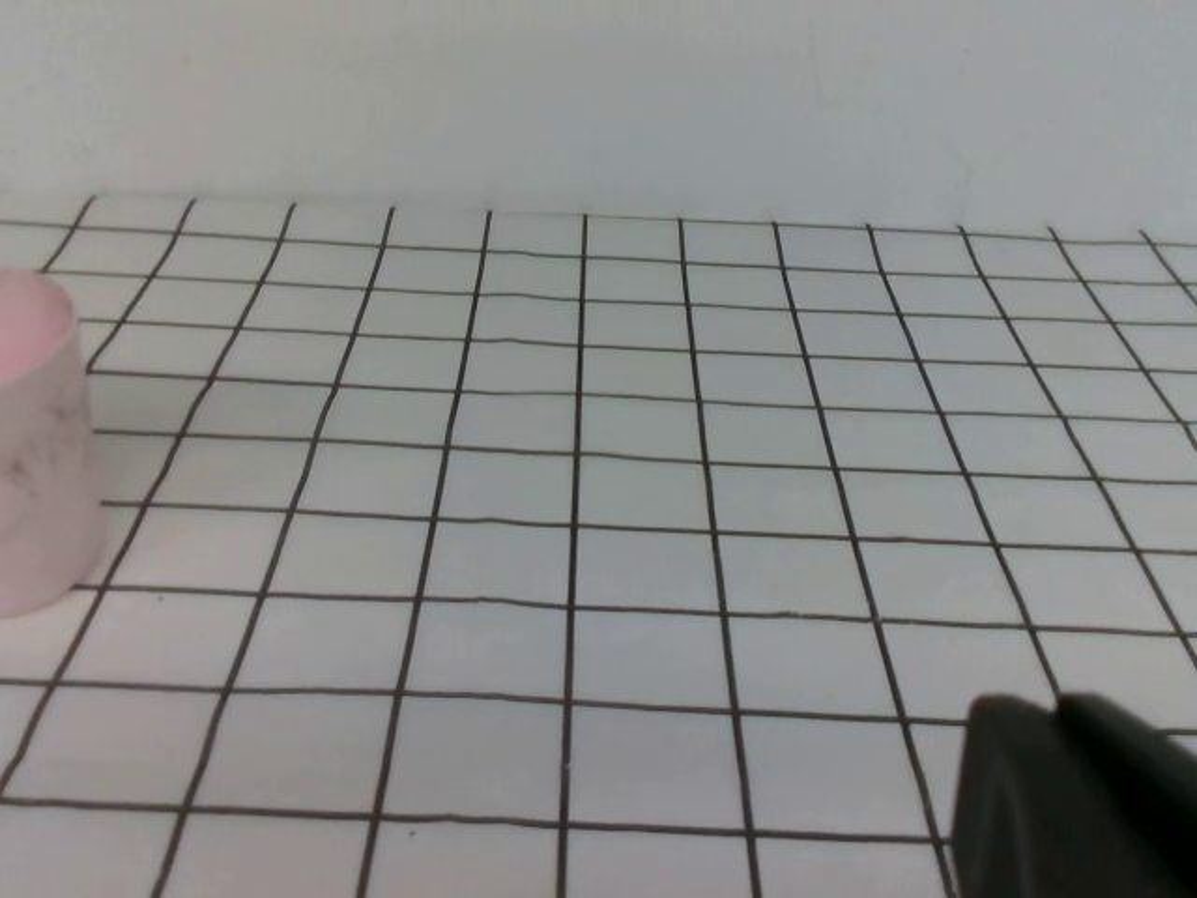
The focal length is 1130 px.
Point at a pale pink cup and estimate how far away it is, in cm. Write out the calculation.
Position in the image: (51, 524)
Endpoints: (51, 283), (51, 601)
Size in pixels = 601 - 283 = 318 px
Real size ≈ 9.3 cm
Depth = focal length × real size / size in pixels = 1130 × 9.3 / 318 = 33.0 cm
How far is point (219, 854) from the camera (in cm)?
28.2
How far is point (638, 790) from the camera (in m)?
0.30
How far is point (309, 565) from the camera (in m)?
0.36
